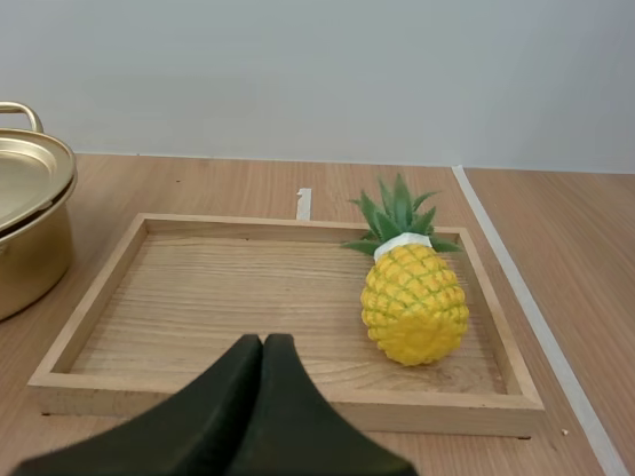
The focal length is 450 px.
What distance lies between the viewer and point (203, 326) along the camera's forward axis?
0.917 feet

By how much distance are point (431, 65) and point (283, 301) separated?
11.00 inches

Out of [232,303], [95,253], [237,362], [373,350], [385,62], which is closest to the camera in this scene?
[237,362]

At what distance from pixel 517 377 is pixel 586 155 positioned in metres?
0.346

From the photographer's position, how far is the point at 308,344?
27.1 centimetres

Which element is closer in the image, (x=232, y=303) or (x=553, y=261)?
(x=232, y=303)

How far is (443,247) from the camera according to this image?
329 millimetres

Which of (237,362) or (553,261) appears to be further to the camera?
(553,261)

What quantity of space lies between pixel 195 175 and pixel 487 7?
0.320 m

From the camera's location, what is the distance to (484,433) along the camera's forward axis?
0.771ft

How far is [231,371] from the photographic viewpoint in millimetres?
89

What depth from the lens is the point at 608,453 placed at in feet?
0.755

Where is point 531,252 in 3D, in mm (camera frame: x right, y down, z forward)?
(179, 12, 369)

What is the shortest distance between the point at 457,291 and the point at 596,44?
32.6cm

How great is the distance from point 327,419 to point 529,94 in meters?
0.462

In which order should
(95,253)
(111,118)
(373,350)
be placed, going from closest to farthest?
(373,350) < (95,253) < (111,118)

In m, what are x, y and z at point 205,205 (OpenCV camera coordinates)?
(-0.104, -0.030, 0.411)

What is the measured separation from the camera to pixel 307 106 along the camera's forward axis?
0.453 m

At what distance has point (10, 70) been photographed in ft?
1.430

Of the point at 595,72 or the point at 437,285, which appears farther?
the point at 595,72

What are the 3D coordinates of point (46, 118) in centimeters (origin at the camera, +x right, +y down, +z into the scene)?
(-28.9, -12.7, 46.6)

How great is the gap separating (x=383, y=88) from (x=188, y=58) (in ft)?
0.636

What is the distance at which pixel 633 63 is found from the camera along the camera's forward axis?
422mm
